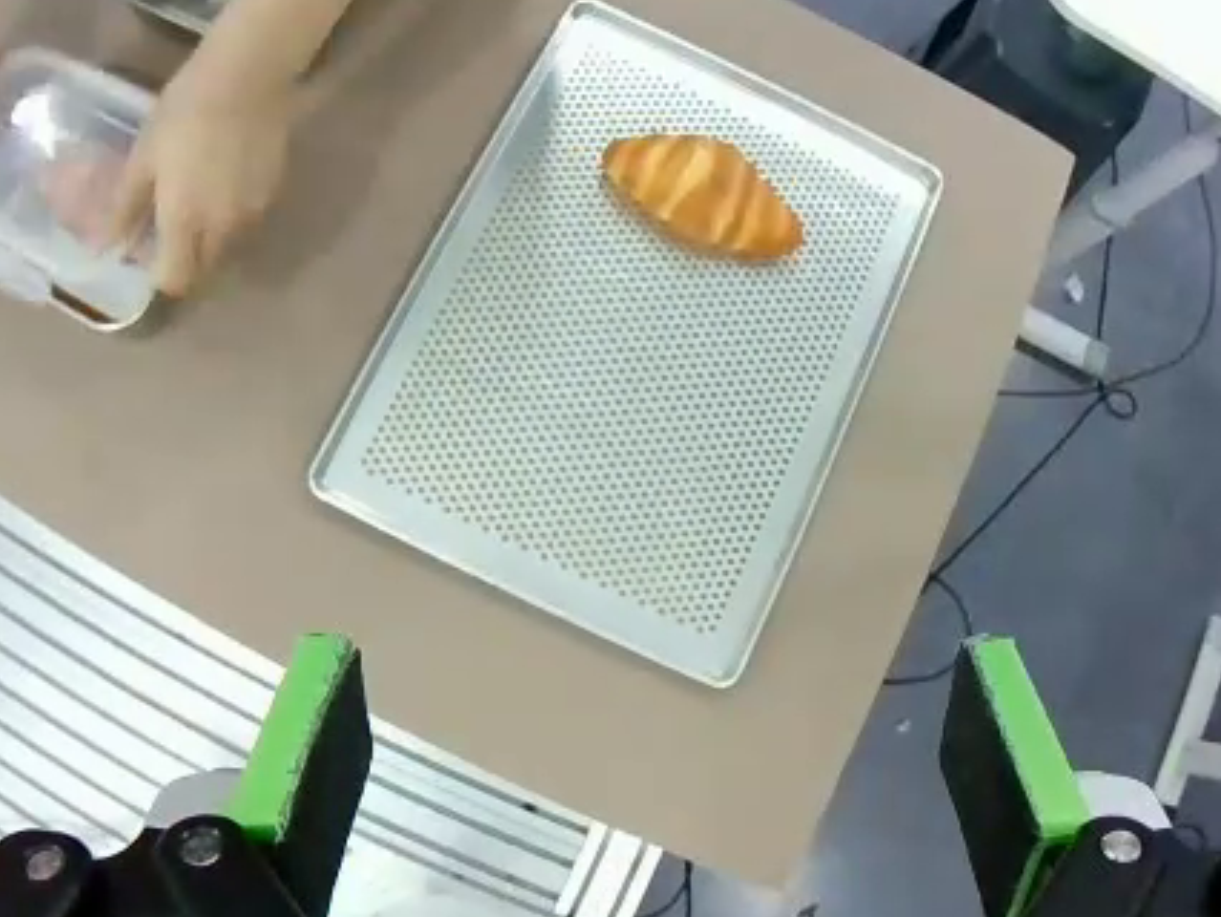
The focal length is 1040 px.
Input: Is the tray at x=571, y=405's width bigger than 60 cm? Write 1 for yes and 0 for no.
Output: 0
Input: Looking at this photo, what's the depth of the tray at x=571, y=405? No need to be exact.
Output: I'd say 68 cm.
